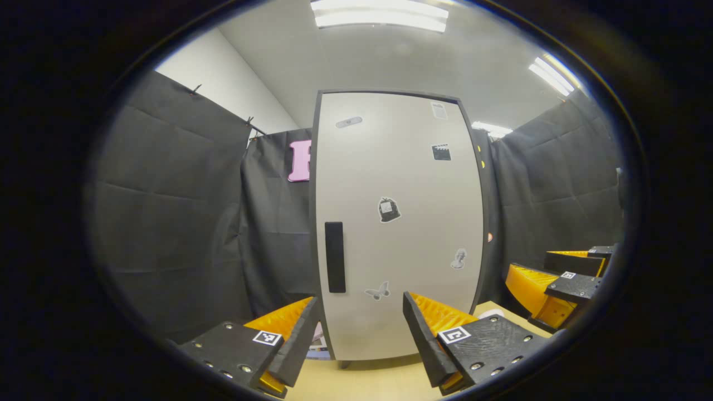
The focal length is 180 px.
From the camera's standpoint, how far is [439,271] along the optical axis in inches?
12.77

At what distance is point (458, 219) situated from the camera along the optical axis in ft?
1.105

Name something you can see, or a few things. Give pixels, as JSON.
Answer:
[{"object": "plain white wall", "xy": [222, 78]}]

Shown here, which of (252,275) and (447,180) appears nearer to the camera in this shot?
(447,180)

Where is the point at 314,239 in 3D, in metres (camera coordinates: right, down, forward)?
(-0.081, 0.083, 0.340)

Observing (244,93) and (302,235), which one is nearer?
(302,235)

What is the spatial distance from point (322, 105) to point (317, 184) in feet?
0.778

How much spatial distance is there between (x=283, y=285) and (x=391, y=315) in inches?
33.19

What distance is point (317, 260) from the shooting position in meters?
0.337

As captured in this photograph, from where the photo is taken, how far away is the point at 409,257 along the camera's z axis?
33.0 centimetres

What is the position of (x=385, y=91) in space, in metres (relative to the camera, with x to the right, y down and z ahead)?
(0.080, -0.341, 0.391)

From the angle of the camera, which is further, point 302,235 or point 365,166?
point 302,235

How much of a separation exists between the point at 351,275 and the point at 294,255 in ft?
2.419

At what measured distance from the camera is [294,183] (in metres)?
1.078

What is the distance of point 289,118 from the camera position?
2499mm

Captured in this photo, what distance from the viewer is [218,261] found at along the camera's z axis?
0.736m

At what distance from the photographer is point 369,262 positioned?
33.1cm

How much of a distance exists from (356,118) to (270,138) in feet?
3.494
